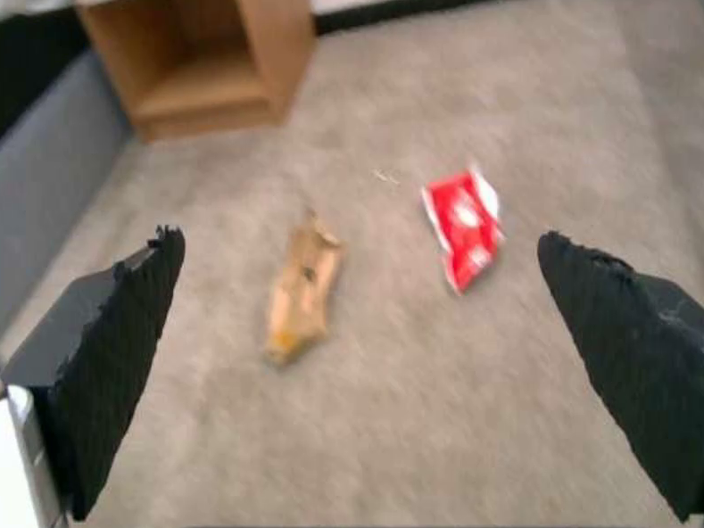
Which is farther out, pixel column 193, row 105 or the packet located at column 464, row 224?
It would be pixel column 193, row 105.
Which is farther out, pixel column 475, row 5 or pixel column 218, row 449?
It would be pixel column 475, row 5.
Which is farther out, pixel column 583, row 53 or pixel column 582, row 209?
It would be pixel column 583, row 53.
